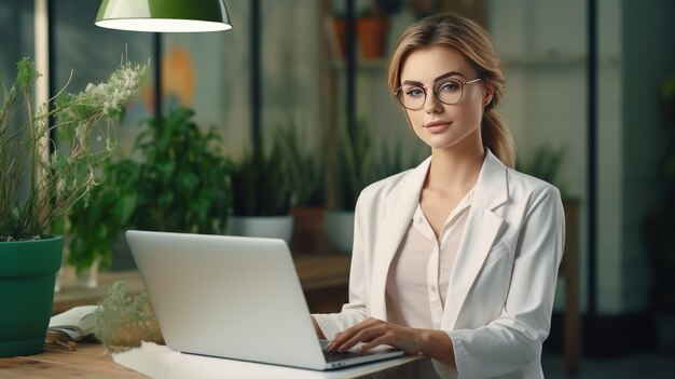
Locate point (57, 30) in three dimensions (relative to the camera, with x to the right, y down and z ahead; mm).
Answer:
(-1334, -756, 8466)

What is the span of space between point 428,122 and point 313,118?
27.1 feet

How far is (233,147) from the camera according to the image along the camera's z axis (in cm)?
1073

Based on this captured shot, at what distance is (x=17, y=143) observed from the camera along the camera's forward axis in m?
3.67

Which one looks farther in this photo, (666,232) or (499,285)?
(666,232)

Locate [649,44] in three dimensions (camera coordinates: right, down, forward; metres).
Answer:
(1.81, -0.84, 10.32)

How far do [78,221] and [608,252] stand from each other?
4.27 m

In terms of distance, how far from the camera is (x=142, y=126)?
9701 millimetres

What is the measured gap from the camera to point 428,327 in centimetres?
366

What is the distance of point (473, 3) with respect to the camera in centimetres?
1091

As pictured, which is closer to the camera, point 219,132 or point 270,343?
point 270,343

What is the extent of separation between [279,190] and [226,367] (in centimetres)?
481

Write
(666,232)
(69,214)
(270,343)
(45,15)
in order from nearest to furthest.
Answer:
(270,343) → (69,214) → (45,15) → (666,232)

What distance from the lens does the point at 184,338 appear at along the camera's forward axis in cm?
343

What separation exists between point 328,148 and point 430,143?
8.04m

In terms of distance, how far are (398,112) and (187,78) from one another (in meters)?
1.75

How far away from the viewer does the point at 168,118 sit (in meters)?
7.68

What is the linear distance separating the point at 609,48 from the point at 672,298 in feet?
4.96

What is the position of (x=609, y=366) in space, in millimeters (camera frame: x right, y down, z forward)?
(1513, 983, 9871)

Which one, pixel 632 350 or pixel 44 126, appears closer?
pixel 44 126

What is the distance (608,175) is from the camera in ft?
33.2

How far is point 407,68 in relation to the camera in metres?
3.69

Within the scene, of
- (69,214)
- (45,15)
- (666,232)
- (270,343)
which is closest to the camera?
(270,343)
